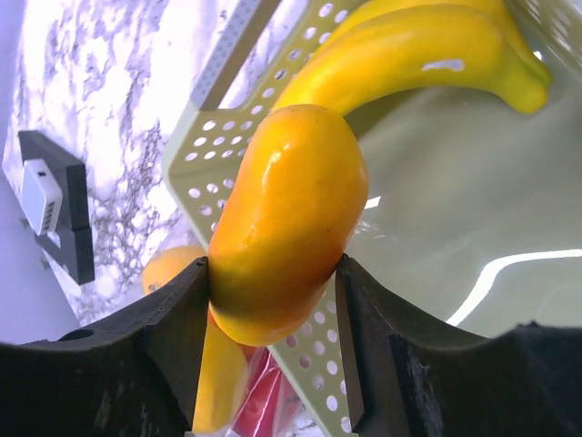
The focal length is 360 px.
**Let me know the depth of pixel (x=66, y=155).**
50.3 centimetres

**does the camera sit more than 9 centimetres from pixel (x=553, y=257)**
Yes

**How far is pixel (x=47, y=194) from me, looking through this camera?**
48.9 centimetres

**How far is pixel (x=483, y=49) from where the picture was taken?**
13.9 centimetres

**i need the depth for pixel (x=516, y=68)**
14.9 centimetres

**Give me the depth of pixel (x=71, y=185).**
48.9 centimetres

